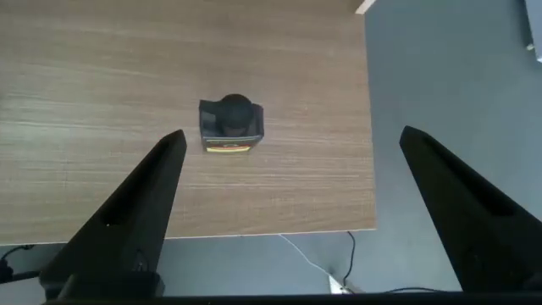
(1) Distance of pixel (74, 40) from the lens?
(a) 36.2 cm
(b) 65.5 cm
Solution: (a) 36.2 cm
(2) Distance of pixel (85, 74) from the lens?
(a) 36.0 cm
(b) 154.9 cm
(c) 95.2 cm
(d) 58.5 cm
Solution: (a) 36.0 cm
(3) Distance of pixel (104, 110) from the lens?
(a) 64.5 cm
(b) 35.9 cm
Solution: (b) 35.9 cm
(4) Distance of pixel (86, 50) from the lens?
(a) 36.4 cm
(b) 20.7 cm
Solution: (a) 36.4 cm
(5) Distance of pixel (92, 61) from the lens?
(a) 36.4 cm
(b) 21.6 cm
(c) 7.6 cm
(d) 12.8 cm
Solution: (a) 36.4 cm
